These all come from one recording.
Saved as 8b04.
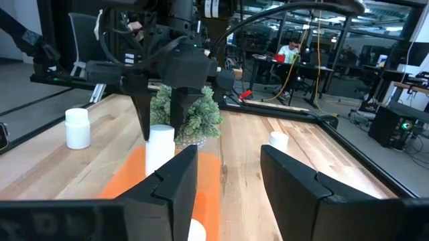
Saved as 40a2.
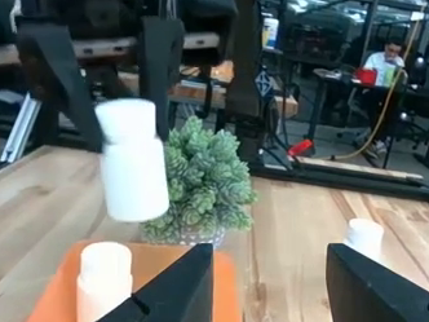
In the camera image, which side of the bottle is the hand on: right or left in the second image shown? right
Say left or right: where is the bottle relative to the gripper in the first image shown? left
